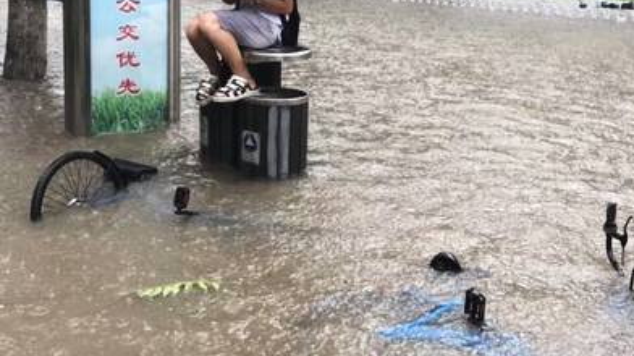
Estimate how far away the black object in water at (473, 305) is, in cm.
385.0
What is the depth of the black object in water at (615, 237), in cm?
468.8
